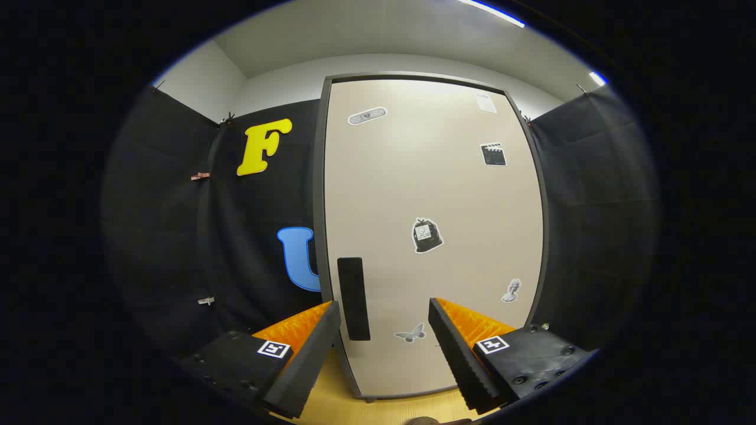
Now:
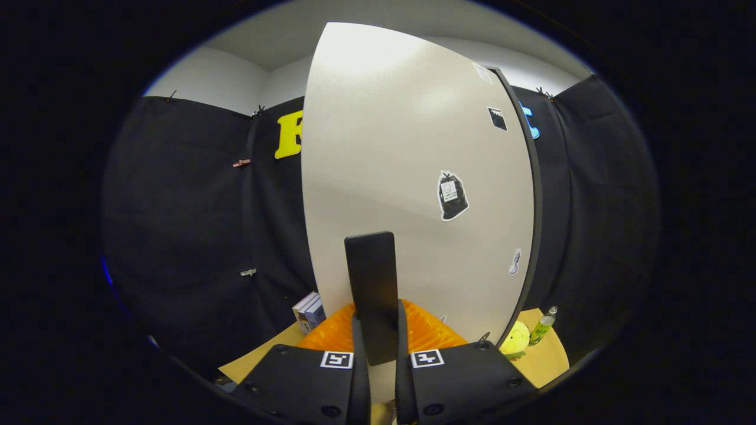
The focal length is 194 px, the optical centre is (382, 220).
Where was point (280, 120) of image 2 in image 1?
[248, 131]
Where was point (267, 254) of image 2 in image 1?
[225, 283]
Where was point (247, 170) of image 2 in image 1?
[206, 186]
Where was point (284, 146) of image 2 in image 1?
[248, 161]
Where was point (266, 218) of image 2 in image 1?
[223, 243]
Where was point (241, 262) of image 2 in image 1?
[198, 289]
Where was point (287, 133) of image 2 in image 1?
[253, 147]
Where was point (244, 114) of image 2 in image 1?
[213, 121]
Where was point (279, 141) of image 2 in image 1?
[243, 156]
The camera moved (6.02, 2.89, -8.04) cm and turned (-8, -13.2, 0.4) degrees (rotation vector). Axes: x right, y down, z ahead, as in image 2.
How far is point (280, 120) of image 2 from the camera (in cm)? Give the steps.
Match in image 1: (248, 131)
Lens distortion: too large to triangulate
Depth by eye ≈ 77.9 cm
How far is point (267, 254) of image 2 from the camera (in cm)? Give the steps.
Match in image 1: (225, 283)
Lens distortion: too large to triangulate
Depth by eye ≈ 89.2 cm
